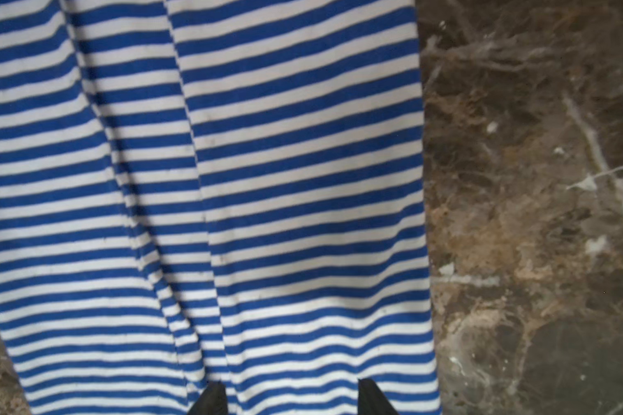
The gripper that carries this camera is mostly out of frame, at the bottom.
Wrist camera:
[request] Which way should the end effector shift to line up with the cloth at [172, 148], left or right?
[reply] left
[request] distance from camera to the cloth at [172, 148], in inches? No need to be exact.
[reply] 5
